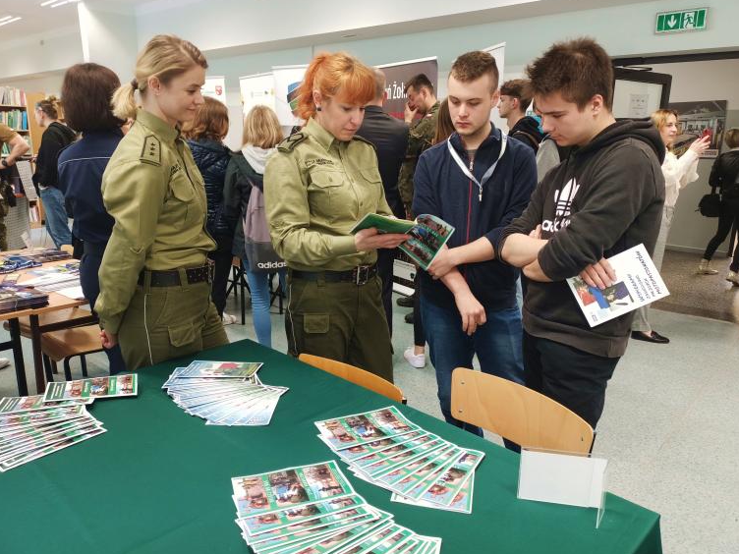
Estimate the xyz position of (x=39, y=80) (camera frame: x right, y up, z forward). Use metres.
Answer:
(-7.11, 4.25, 11.62)

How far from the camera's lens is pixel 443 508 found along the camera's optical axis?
40.2 inches

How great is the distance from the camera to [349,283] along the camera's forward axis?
5.93ft

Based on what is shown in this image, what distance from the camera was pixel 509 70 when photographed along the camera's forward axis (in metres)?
5.34

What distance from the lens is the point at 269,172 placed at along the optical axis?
69.0 inches

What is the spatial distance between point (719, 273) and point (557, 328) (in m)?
6.01

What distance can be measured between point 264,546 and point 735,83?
27.3 ft

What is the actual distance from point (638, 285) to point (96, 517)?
51.6 inches

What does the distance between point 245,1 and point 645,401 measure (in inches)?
259

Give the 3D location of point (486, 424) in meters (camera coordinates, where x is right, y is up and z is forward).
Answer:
(0.33, -0.41, 1.50)

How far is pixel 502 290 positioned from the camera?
1.92m

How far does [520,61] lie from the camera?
5.26 m

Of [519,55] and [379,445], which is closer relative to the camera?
[379,445]

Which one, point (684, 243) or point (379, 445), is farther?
point (684, 243)

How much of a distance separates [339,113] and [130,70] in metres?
7.97

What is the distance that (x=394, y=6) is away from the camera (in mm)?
5564

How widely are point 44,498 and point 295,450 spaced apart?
1.61ft

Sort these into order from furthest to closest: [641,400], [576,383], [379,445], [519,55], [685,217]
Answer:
[685,217] > [519,55] > [641,400] > [576,383] > [379,445]

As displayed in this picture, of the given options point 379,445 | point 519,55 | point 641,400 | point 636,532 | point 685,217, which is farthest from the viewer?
point 685,217

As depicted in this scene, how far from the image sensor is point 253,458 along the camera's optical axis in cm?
118

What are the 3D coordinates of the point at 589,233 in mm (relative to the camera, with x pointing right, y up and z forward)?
(547, 109, 1334)

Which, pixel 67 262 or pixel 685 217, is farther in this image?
pixel 685 217

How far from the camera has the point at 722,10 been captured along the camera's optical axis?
416 centimetres
